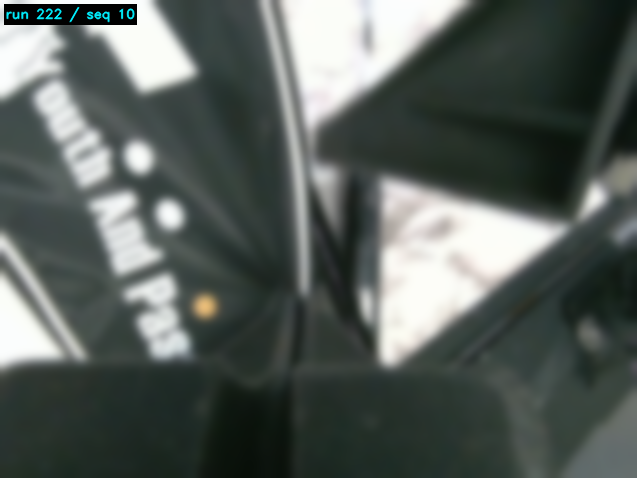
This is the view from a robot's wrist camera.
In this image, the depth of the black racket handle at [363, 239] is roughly 23 cm.
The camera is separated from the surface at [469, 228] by 29 cm.
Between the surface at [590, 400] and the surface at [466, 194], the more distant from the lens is the surface at [590, 400].
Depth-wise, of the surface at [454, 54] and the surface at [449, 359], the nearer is the surface at [454, 54].
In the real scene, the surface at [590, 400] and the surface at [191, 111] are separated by 38 cm, point to point.
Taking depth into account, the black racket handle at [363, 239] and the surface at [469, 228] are 11 cm apart.
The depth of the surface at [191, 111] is 15 cm.
